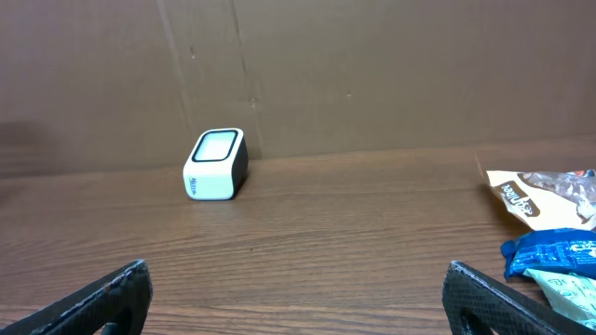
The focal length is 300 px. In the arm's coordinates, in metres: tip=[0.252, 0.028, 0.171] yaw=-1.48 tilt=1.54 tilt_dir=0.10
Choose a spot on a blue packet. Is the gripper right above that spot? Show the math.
Blue packet: pixel (551, 253)
Where the gripper would land: below the image
Error right in the image ~ 0.218 m
Error up in the image ~ 0.145 m
Image right, in the arm's axes = (cos(yaw), sin(yaw)) = (cos(-1.48), sin(-1.48)) = (0.091, -0.996)
Image up, in the arm's axes = (-sin(yaw), cos(yaw)) = (0.996, 0.091)
Move = error right * image right + error up * image up = 0.218 * (0.091, -0.996) + 0.145 * (0.996, 0.091) = (0.164, -0.204) m
New position = tip + move = (0.252, 0.028) + (0.164, -0.204) = (0.416, -0.176) m
Distance to move = sqrt(0.164**2 + (-0.204)**2) = 0.262 m
Lined up (within 0.02 m)? 0.262 >= 0.02, so no
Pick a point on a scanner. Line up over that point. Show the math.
Scanner: pixel (214, 163)
Where the gripper would land: below the image
Error right in the image ~ -0.158 m
Error up in the image ~ 0.386 m
Image right, in the arm's axes = (cos(yaw), sin(yaw)) = (cos(-1.48), sin(-1.48)) = (0.091, -0.996)
Image up, in the arm's axes = (-sin(yaw), cos(yaw)) = (0.996, 0.091)
Move = error right * image right + error up * image up = -0.158 * (0.091, -0.996) + 0.386 * (0.996, 0.091) = (0.370, 0.192) m
New position = tip + move = (0.252, 0.028) + (0.370, 0.192) = (0.622, 0.220) m
Distance to move = sqrt(0.370**2 + 0.192**2) = 0.417 m
Lined up before moving (within 0.02 m)? 0.417 >= 0.02, so no
